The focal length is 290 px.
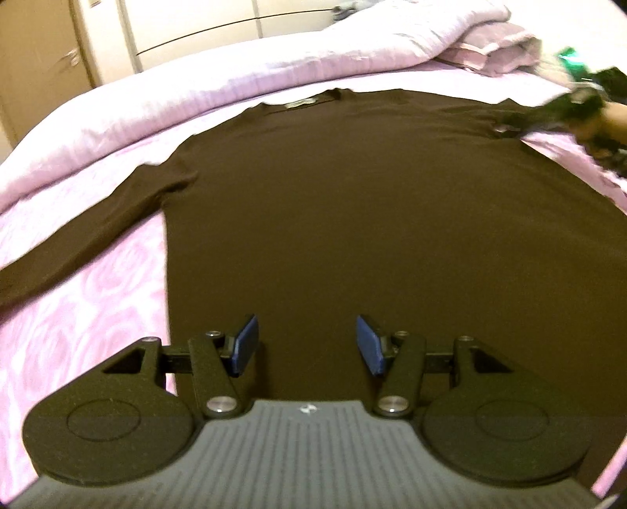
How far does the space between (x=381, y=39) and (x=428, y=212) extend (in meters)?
0.655

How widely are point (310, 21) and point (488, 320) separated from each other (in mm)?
1830

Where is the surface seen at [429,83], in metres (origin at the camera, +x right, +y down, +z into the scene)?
(0.276, -0.387, 0.555)

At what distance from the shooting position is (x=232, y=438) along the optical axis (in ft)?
0.165

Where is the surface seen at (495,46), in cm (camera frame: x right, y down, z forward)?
(56.8, -63.0, 59.3)

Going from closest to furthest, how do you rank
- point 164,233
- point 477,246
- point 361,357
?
point 361,357, point 477,246, point 164,233

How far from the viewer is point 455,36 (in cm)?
62.1

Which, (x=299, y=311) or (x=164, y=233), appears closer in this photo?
(x=299, y=311)

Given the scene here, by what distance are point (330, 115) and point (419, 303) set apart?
35.3cm

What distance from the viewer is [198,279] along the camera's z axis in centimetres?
21.0

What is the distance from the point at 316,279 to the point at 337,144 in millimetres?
212

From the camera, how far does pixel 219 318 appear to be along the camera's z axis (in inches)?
7.17

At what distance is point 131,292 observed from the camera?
20.9cm

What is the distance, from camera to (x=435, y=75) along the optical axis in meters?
0.613

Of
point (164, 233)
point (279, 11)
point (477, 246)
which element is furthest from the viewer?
point (279, 11)

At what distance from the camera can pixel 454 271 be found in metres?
0.184

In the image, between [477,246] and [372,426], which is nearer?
[372,426]

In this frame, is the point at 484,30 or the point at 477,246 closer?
the point at 477,246

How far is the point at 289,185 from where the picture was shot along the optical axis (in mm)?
286

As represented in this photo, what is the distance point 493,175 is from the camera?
0.867ft

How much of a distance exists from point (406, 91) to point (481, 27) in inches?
22.81

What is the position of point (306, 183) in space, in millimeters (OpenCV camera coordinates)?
(-3, -67, 284)

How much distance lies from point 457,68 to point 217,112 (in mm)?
725
